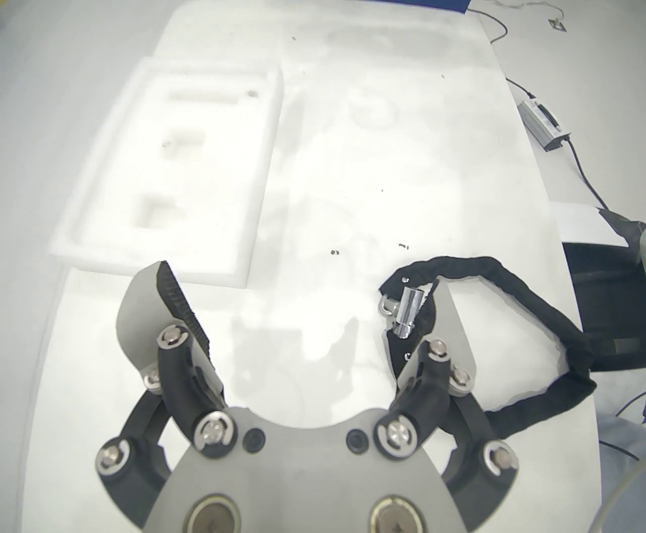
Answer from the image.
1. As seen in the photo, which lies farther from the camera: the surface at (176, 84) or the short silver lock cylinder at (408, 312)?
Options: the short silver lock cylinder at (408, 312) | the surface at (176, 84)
the surface at (176, 84)
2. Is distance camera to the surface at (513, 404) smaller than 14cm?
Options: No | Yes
No
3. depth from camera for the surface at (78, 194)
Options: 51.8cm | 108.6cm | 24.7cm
24.7cm
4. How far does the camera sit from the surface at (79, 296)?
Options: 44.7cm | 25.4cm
25.4cm
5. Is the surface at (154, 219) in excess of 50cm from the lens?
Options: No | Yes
No
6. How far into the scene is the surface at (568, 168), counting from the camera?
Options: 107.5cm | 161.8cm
107.5cm
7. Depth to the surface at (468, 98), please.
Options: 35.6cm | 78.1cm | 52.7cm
35.6cm
